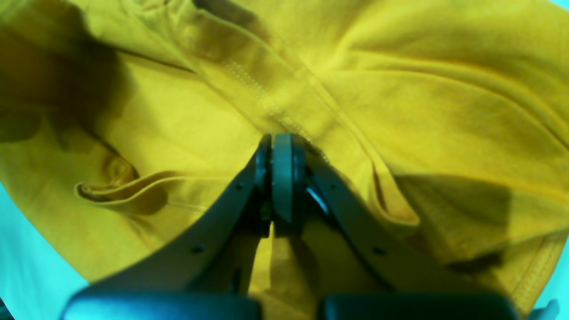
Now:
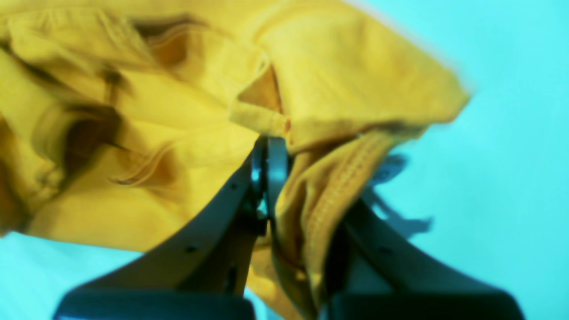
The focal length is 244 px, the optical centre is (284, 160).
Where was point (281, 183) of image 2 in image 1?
moved
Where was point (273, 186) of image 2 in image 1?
moved
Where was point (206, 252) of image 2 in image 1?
on the gripper
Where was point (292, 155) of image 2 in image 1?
moved
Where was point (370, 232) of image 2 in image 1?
on the gripper
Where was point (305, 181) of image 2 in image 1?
moved
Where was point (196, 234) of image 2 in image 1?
on the gripper
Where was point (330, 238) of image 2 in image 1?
moved
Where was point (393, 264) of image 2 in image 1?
on the gripper
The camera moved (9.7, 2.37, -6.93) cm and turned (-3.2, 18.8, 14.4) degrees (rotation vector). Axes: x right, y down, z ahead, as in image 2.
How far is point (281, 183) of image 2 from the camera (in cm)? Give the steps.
Same point in image 1: it moved, so can't triangulate
Depth by eye: about 8.7 cm
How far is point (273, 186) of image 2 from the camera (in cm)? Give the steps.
Same point in image 1: it moved, so can't triangulate
Depth by eye: about 8.7 cm
